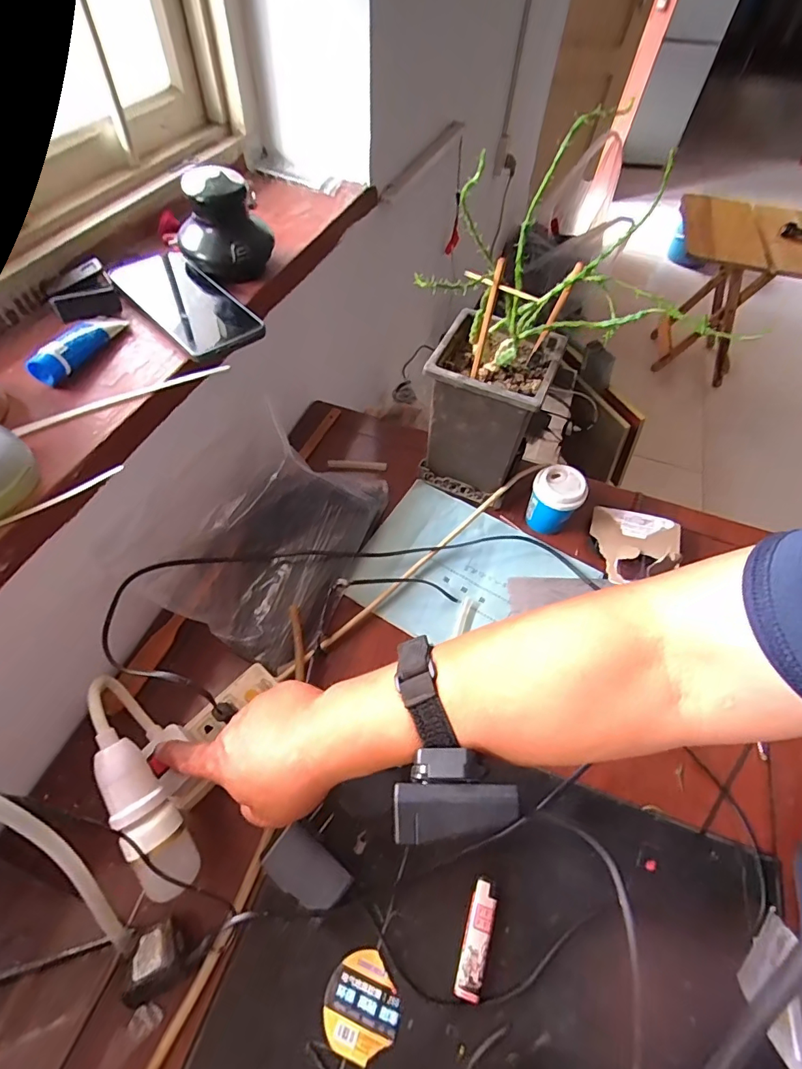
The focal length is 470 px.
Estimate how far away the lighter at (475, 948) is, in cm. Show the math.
Opposite edges: (488, 881), (464, 1001)
Real size ≈ 9.8 cm
Size in pixels = √((488 - 464)² + (1001 - 881)²) = 122 px
Depth = focal length × real size / size in pixels = 470 × 9.8 / 122 = 37.8 cm
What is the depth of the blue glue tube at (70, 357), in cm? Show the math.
Opposite edges: (44, 385), (124, 319)
Real size ≈ 9.1 cm
Size in pixels = √((124 - 44)² + (385 - 319)²) = 104 px
Depth = focal length × real size / size in pixels = 470 × 9.1 / 104 = 41.1 cm
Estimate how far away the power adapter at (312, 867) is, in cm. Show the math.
Opposite edges: (275, 840), (337, 904)
Real size ≈ 7.3 cm
Size in pixels = √((337 - 275)² + (904 - 840)²) = 89 px
Depth = focal length × real size / size in pixels = 470 × 7.3 / 89 = 38.6 cm
